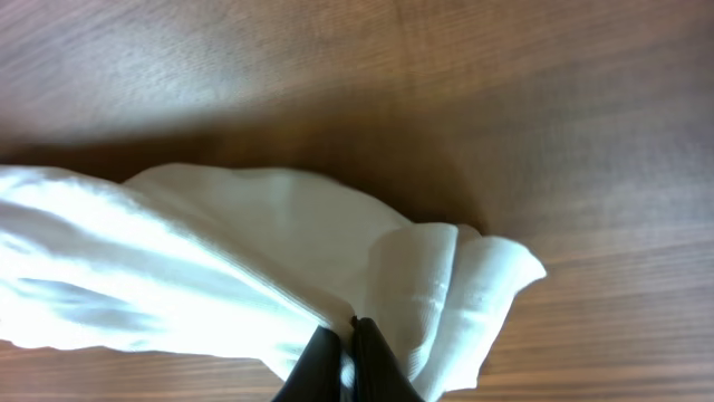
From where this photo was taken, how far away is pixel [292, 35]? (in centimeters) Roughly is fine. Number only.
21

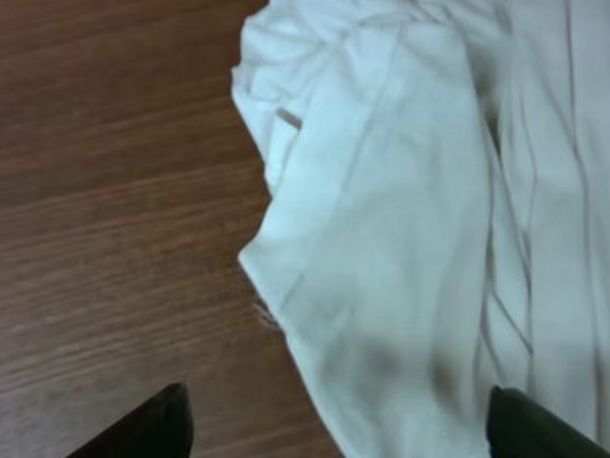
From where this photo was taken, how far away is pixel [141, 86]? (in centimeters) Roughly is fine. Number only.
19

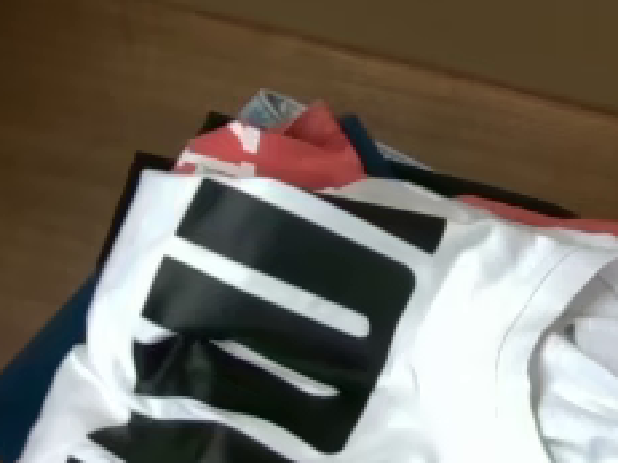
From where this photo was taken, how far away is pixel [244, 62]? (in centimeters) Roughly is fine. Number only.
54

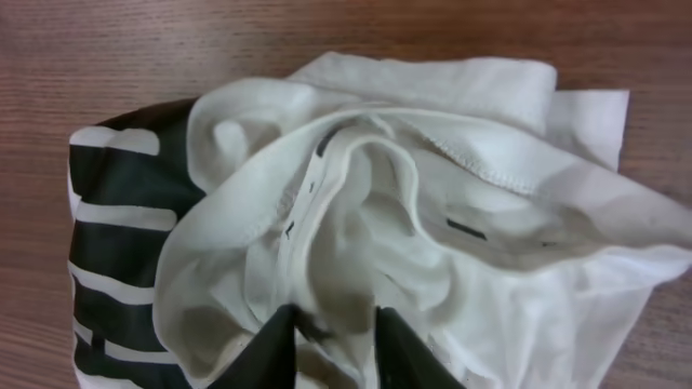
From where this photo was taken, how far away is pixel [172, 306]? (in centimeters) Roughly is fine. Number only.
11

